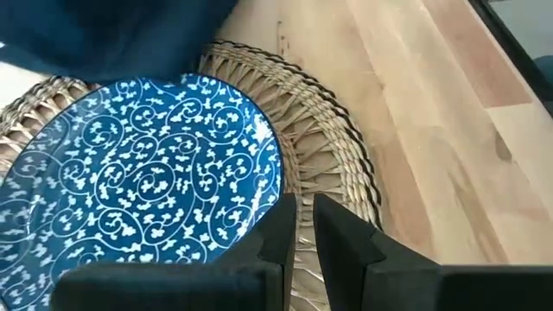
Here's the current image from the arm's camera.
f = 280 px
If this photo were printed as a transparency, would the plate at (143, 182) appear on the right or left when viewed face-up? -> left
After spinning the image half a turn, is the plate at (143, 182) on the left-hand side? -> no
